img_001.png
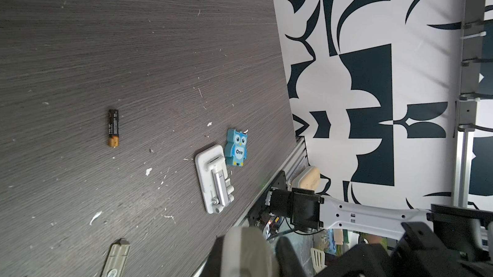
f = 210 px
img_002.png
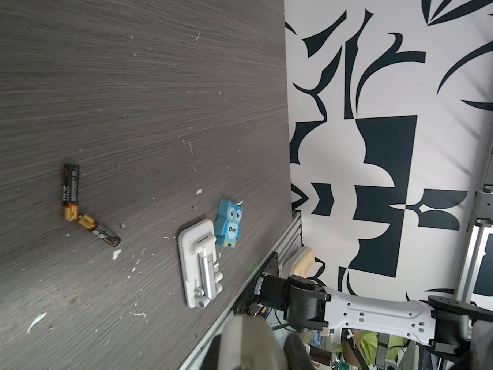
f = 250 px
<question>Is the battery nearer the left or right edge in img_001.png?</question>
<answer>left</answer>
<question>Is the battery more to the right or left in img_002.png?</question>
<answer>left</answer>
